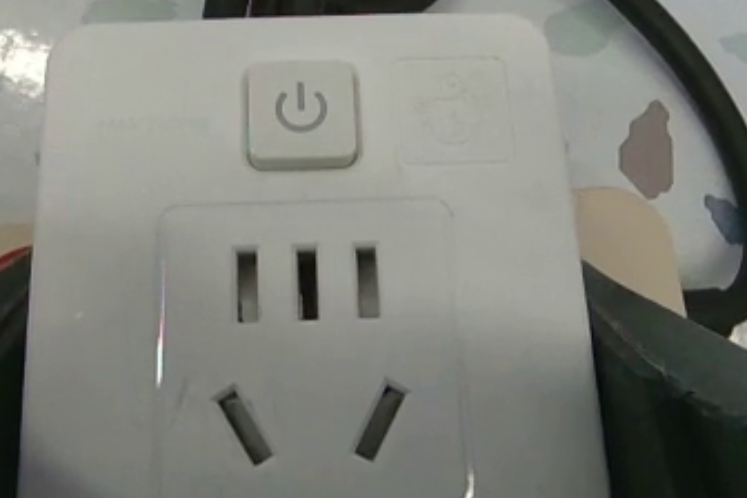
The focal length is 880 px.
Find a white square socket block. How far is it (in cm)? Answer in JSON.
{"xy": [314, 363], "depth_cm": 8.9}
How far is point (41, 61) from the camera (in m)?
0.19
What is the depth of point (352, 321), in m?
0.09
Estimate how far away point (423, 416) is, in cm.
8.7
